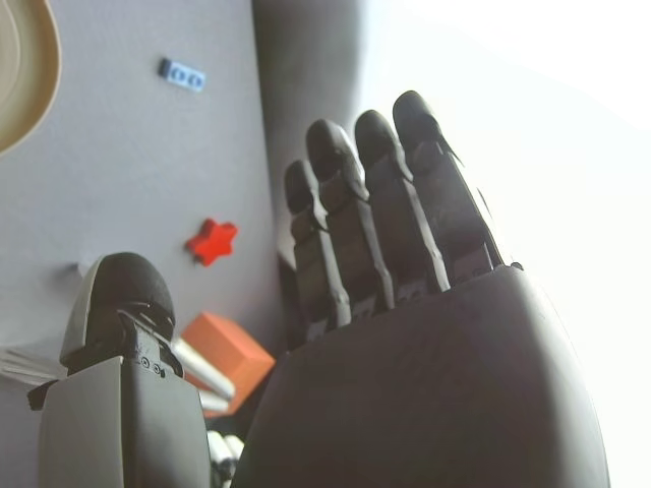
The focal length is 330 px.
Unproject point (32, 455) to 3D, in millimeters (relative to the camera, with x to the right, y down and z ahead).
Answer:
(-378, 235, 386)

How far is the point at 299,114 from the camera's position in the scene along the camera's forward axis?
21.83 inches

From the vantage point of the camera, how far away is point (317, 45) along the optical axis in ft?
1.612

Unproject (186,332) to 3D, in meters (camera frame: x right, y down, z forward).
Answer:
(-0.257, 0.117, 0.533)

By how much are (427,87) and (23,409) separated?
0.630 metres

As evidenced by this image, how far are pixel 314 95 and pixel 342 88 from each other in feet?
0.150

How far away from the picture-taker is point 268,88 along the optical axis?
1.774ft

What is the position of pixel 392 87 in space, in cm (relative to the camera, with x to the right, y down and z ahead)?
(6.5, -25.4, 49.6)

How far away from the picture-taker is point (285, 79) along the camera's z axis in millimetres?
527

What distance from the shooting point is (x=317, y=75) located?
1.692ft

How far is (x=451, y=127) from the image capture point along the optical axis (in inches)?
19.29

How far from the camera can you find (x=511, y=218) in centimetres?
50.2

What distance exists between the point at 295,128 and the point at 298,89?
0.061 m

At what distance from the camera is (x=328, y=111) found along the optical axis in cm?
54.1

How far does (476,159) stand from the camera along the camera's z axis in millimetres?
492
